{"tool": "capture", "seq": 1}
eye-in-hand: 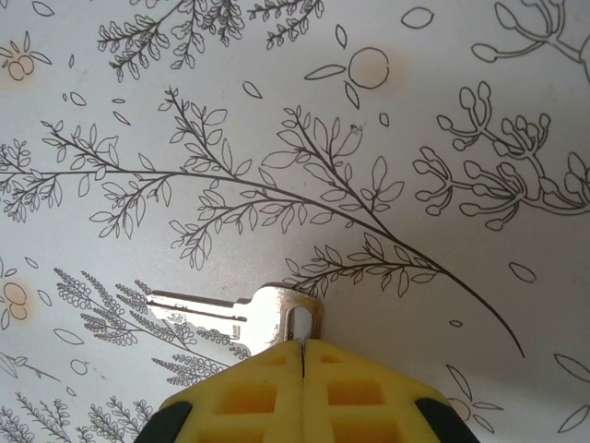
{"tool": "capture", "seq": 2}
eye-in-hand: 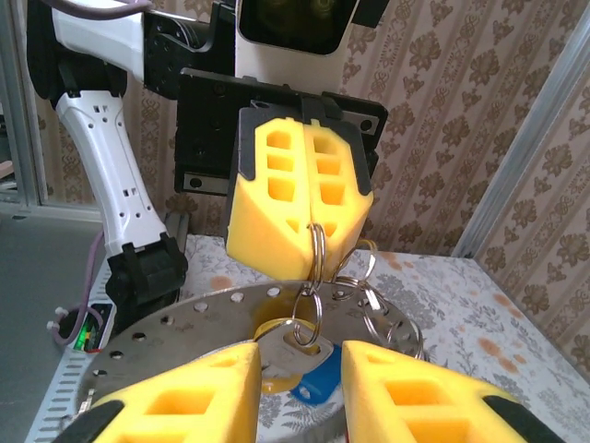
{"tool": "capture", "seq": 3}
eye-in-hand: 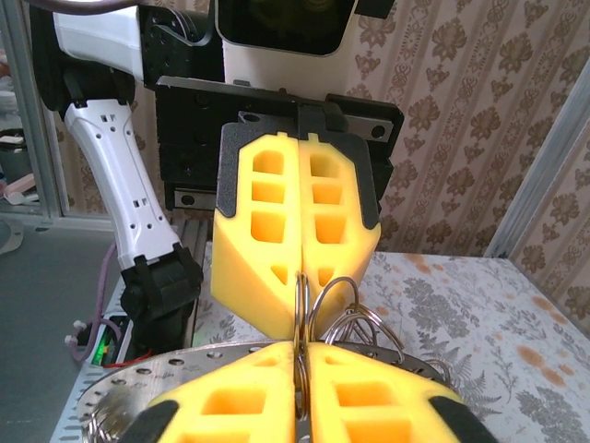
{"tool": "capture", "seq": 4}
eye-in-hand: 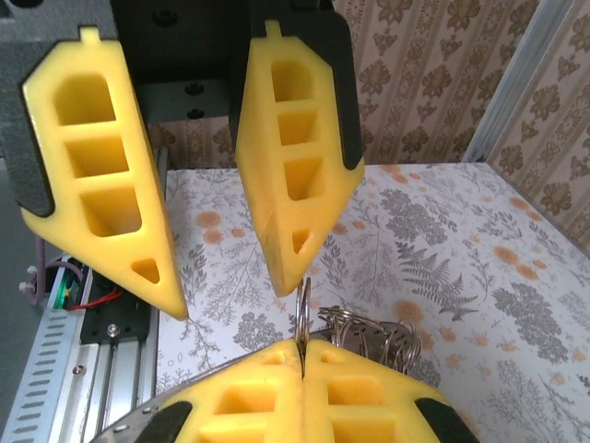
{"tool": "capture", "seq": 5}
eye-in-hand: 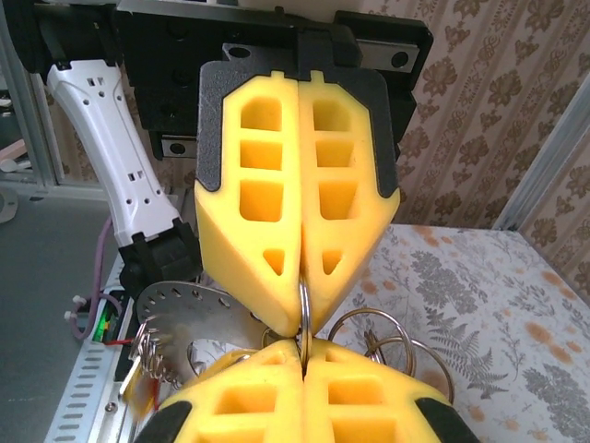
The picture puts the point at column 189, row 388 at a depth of 6.9 centimeters.
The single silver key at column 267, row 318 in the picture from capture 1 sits 10.0 centimeters from the camera.
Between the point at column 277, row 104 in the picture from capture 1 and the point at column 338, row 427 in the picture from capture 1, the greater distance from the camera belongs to the point at column 277, row 104 in the picture from capture 1.
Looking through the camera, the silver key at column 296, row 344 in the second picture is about 11.6 centimeters away.
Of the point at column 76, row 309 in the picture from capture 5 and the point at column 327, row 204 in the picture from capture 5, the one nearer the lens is the point at column 327, row 204 in the picture from capture 5.
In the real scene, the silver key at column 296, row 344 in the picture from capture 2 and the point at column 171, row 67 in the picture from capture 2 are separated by 23.4 centimeters, point to point.
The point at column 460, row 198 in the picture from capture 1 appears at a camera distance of 8.3 centimeters.
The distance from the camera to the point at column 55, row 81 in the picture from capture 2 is 39.6 centimeters.
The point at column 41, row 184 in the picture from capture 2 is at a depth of 69.0 centimeters.
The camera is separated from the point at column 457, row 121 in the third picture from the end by 73.3 centimeters.
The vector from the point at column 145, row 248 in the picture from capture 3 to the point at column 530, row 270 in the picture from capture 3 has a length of 85.3 centimeters.
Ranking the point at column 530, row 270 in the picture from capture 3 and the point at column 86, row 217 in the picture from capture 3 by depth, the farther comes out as the point at column 530, row 270 in the picture from capture 3.
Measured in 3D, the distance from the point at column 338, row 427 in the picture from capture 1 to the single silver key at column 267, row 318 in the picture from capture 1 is 4.6 centimeters.
